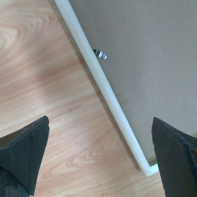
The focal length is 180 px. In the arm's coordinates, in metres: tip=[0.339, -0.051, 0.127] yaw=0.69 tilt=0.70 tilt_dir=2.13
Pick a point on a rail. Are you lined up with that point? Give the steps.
Rail: pixel (105, 94)
Going straight down, the gripper lands at: (91, 96)
Gap right in the picture ≈ 0.021 m
Gap up in the picture ≈ 0.003 m
Picture right, in the arm's axes = (cos(yaw), sin(yaw)) = (cos(0.69), sin(0.69)) = (0.771, 0.637)
Picture up, in the arm's axes = (-sin(yaw), cos(yaw)) = (-0.637, 0.771)
Move = gap right × picture right + gap up × picture up = 0.021 × (0.771, 0.637) + 0.003 × (-0.637, 0.771) = (0.014, 0.016) m
New position = tip + move = (0.339, -0.051) + (0.014, 0.016) = (0.353, -0.035) m
Distance to move = √(0.014² + 0.016²) = 0.021 m
Lined up (within 0.02 m)? 0.021 ≥ 0.02, so no
